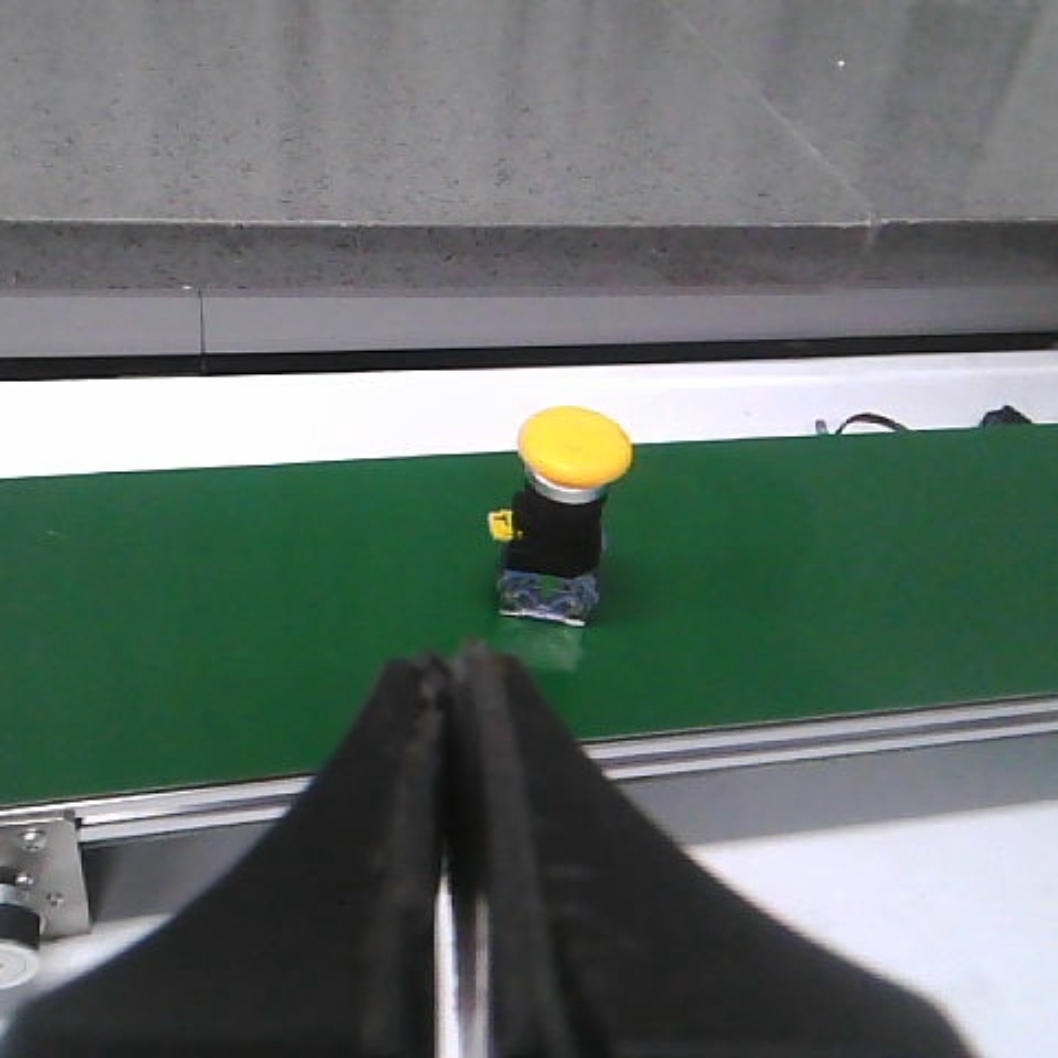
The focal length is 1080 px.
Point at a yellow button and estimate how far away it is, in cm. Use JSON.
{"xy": [569, 446], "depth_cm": 35.6}
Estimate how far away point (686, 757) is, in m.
0.367
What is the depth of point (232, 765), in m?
0.333
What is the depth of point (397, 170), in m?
0.599
